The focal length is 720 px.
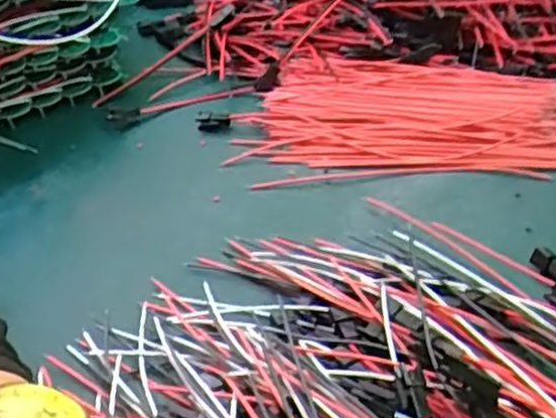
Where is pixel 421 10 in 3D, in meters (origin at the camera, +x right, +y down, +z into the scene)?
(0.081, -0.112, 0.405)

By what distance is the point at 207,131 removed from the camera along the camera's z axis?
38.9 centimetres

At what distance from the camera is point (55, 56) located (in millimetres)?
418

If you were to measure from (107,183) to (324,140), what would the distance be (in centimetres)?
11.2

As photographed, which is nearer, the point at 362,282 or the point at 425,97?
the point at 362,282

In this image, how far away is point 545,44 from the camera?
0.383 meters

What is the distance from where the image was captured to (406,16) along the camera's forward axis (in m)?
0.407

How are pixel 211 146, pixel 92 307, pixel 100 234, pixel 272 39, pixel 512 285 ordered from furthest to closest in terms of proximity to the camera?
1. pixel 272 39
2. pixel 211 146
3. pixel 100 234
4. pixel 92 307
5. pixel 512 285

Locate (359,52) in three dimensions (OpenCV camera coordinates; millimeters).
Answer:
(45, -86, 395)

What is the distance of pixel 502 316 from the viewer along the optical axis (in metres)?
0.242

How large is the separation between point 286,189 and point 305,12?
5.26 inches

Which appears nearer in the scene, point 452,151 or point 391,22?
point 452,151

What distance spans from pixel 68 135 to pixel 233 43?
0.111 metres

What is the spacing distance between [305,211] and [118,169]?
108 mm

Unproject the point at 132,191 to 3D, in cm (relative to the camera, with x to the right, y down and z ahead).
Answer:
(-7.1, -0.8, 35.6)

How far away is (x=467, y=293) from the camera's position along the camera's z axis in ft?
0.831

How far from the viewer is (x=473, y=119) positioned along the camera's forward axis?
350mm

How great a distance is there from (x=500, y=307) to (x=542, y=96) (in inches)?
6.08

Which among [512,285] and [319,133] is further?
[319,133]

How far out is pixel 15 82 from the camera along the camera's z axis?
0.420m

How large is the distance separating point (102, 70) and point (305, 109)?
14.3 cm

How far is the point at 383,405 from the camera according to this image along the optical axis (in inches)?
8.46

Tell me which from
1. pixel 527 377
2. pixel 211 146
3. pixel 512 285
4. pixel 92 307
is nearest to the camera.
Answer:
pixel 527 377
